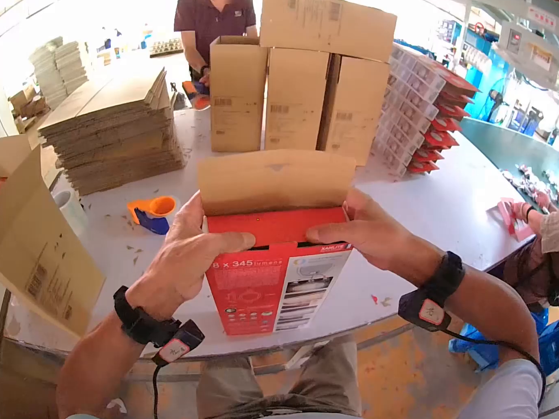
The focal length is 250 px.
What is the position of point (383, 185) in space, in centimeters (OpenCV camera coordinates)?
(39.3, -9.0, 88.4)

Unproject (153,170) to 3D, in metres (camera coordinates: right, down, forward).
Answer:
(-0.449, -0.139, 0.810)

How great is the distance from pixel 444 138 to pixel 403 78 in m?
0.27

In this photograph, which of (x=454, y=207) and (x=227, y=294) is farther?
(x=454, y=207)

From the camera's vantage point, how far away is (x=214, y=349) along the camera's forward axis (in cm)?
45.2

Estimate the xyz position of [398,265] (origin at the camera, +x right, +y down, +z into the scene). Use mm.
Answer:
(137, 64, 260)

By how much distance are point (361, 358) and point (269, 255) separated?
116.0cm

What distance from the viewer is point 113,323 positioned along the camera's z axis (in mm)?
203

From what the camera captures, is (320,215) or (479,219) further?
(479,219)

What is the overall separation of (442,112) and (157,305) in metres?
0.95

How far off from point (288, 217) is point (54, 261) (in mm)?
457

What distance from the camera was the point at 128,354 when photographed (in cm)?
20.1

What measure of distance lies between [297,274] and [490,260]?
2.769 ft

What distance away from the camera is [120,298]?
0.713 ft

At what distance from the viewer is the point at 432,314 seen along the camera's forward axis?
0.734 ft

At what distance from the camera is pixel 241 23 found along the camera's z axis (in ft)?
3.26

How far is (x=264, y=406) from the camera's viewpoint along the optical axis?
0.42 metres

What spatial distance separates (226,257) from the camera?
26.9 centimetres

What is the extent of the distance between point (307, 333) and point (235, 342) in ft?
0.52

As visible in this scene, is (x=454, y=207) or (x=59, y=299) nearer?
(x=59, y=299)

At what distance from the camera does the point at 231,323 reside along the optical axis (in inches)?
16.46
